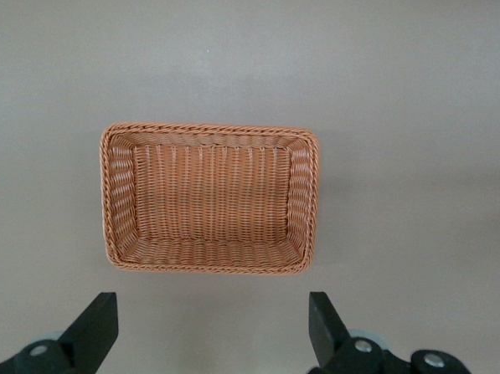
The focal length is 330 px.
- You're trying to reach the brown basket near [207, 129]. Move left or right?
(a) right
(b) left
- b
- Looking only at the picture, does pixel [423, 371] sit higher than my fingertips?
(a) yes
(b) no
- b
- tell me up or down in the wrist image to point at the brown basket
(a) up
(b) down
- a
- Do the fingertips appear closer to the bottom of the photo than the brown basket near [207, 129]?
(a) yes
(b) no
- a
